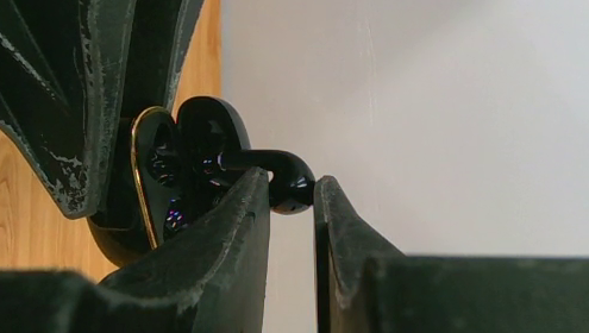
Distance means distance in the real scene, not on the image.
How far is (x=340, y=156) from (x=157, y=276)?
609 millimetres

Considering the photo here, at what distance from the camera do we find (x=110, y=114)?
13.6 centimetres

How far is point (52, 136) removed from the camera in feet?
0.460

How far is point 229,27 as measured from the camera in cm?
76.9

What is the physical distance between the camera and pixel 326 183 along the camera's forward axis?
134 millimetres

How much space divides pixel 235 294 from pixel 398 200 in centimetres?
56.7

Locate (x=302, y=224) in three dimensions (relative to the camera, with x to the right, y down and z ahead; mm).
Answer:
(12, 77, 706)

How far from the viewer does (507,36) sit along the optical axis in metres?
0.580

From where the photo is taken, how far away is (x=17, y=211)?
0.489m

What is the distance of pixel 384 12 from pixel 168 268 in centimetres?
62.6

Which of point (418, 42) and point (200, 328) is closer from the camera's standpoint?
point (200, 328)

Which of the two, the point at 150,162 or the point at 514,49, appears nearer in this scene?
the point at 150,162

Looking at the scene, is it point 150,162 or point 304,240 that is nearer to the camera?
point 150,162

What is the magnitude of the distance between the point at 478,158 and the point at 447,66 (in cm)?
11.9

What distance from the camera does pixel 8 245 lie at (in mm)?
482

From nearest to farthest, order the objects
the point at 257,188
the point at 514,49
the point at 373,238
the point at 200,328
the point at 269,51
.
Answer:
the point at 200,328 < the point at 373,238 < the point at 257,188 < the point at 514,49 < the point at 269,51

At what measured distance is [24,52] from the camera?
12.8cm

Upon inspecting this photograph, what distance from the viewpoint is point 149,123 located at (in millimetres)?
149

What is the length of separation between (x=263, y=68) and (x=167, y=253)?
26.36 inches

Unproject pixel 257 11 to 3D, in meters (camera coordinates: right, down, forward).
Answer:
(-0.055, -0.232, 0.748)

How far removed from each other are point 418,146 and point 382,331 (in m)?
0.614

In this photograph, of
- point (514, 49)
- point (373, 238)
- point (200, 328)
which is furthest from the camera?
point (514, 49)

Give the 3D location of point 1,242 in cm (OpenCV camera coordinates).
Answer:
(-26.4, 6.7, 47.6)
